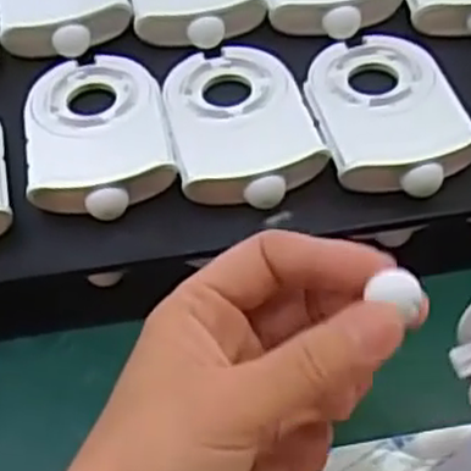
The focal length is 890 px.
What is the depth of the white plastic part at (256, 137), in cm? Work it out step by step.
Edges: (169, 127), (317, 128)
Real span ≈ 6.1 cm
Span in pixels = √((317 - 169)² + (128 - 127)²) = 148 px
Distance = focal length · real span / span in pixels = 890 · 6.1 / 148 = 36.7 cm
